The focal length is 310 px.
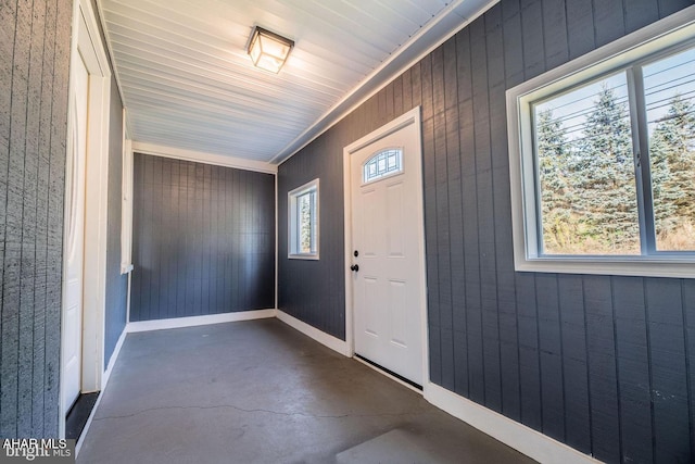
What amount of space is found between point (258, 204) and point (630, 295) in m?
4.83

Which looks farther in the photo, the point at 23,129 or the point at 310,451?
the point at 310,451

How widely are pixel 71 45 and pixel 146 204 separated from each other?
3.53 meters

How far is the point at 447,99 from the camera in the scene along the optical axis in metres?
2.19

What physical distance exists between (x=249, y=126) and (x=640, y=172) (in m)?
3.68

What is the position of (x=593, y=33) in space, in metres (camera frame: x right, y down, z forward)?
(1.17, -0.95, 1.47)

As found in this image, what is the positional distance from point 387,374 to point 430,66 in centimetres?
256

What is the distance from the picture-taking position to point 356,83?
9.57 ft

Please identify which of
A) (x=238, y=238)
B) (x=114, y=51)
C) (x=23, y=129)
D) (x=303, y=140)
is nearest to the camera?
(x=23, y=129)

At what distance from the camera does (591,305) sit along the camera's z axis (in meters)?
1.46

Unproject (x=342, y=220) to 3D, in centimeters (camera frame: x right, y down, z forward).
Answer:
(-5, -13, 342)

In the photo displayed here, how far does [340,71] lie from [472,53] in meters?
1.15

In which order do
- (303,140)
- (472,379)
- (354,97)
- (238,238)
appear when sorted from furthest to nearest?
(238,238) > (303,140) > (354,97) > (472,379)

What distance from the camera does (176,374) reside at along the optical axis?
278cm

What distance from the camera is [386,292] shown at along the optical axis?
9.27 ft

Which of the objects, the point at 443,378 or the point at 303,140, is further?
the point at 303,140

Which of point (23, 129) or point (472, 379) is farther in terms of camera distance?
point (472, 379)

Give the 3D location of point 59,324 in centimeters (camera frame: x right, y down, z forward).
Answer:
(-121, 39, 129)

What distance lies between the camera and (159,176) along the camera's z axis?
454 centimetres

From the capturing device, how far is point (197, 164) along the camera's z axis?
481cm

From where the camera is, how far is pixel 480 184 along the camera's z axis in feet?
6.43

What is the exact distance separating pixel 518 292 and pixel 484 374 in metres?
0.57

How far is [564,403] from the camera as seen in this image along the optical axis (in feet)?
5.08
